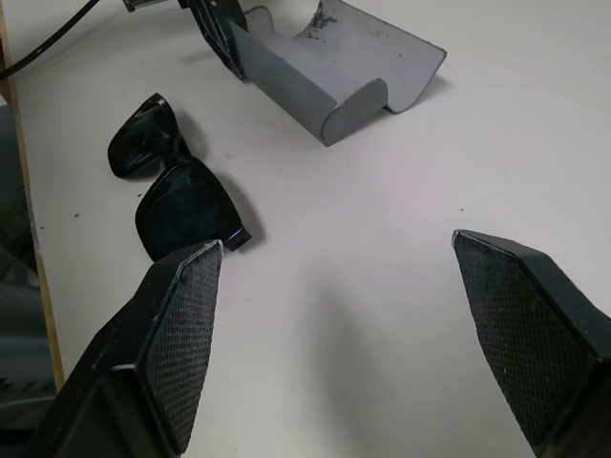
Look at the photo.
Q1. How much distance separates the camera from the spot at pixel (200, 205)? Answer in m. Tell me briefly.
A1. It's about 0.194 meters away.

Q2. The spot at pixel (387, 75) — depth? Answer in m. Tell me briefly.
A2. I'd say 0.292 meters.

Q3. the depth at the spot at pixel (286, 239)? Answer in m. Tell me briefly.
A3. 0.200 meters.

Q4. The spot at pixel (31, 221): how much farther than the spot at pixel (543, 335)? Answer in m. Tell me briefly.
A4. Around 0.151 meters deeper.

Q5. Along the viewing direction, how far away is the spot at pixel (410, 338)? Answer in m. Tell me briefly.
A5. Approximately 0.161 meters.

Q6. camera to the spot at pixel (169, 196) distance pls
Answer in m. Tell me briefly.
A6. Approximately 0.202 meters.

